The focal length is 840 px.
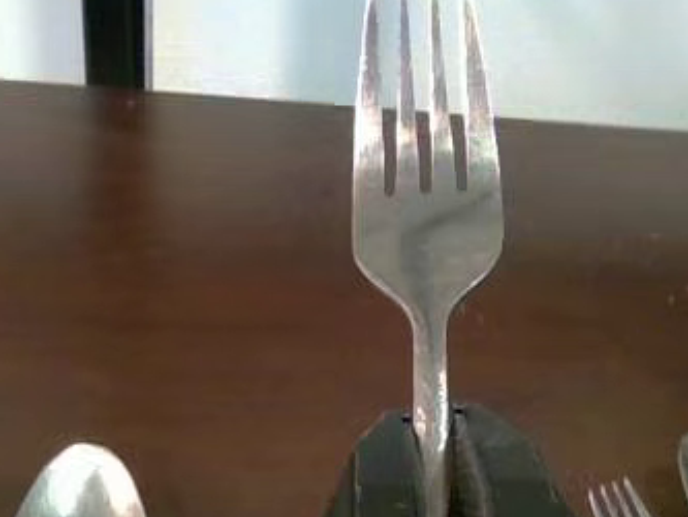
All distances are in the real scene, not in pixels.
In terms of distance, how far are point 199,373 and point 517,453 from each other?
0.263 metres

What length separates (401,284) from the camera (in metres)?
0.118

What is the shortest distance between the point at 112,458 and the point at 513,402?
0.537 feet

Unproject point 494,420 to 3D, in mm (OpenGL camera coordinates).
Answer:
(17, -18, -94)

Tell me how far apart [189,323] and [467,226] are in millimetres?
263

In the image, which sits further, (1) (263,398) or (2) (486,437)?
(1) (263,398)

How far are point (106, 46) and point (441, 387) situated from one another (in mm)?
675

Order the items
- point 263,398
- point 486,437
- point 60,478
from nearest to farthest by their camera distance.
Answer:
point 486,437
point 60,478
point 263,398

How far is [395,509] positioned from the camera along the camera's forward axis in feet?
0.265

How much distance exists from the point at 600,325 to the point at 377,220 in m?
0.306

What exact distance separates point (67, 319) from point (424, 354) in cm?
28.7

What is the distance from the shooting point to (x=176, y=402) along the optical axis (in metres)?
0.318

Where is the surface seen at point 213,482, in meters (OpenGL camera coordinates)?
(-0.044, -0.076, -0.277)

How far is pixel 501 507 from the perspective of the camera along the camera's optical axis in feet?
0.257

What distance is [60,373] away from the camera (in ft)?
1.074

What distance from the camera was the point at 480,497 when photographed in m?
0.080

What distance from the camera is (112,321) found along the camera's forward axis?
1.200ft

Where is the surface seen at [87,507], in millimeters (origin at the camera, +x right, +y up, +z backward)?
(-76, -74, -241)

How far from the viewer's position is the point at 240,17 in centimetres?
87.0

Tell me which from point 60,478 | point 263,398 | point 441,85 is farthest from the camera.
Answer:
point 263,398

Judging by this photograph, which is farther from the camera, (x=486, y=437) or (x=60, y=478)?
(x=60, y=478)

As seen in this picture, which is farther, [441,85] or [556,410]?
[556,410]

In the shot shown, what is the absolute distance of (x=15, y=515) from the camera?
25.3cm
